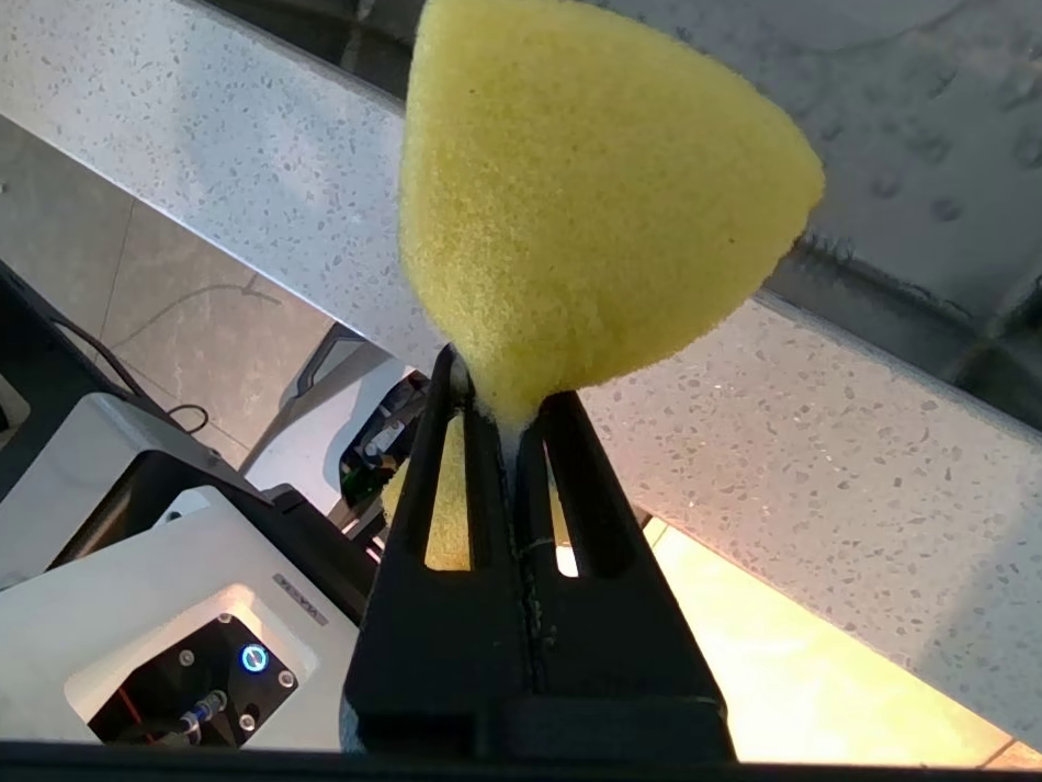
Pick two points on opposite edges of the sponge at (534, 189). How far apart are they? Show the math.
True size ≈ 4.9 cm
Opposite edges: (409, 283), (710, 58)
Size in pixels = √((710 - 409)² + (283 - 58)²) = 376 px
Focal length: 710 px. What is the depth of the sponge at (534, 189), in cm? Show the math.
Depth = focal length × true size / size in pixels = 710 × 4.9 / 376 = 9.3 cm
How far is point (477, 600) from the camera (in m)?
0.078
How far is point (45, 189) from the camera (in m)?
1.618
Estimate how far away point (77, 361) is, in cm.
44.9
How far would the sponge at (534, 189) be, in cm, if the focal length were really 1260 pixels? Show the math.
Depth = focal length × true size / size in pixels = 1260 × 4.9 / 376 = 16.4 cm
